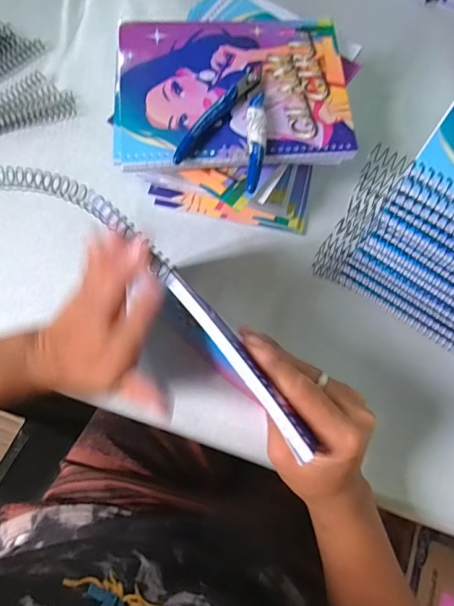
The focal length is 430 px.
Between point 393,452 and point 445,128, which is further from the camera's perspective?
point 393,452

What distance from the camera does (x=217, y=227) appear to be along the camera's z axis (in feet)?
1.35

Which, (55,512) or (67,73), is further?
(67,73)

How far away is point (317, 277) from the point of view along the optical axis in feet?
1.31

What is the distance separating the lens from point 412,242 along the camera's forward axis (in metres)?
0.32

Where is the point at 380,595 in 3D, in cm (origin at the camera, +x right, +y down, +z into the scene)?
(9.7, 18.6, 27.0)

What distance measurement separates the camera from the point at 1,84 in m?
0.45

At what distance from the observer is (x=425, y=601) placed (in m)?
0.79

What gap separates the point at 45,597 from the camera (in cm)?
21.8

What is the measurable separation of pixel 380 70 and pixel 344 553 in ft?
1.57

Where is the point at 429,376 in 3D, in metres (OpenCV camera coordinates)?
(0.179, 0.064, 0.376)

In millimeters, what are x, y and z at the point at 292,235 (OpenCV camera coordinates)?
(64, -65, 412)

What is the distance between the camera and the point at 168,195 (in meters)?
0.41

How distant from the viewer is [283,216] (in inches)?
15.81

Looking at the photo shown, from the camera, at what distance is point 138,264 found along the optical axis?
0.24m

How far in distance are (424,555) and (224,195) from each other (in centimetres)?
87.2

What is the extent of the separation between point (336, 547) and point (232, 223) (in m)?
0.28

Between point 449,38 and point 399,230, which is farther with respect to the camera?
point 449,38

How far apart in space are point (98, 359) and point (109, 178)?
21.4cm

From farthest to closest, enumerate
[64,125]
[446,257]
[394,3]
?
1. [394,3]
2. [64,125]
3. [446,257]

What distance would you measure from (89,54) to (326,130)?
0.28m

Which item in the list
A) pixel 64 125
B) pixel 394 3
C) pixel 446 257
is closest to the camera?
pixel 446 257

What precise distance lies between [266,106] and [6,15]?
0.33 m
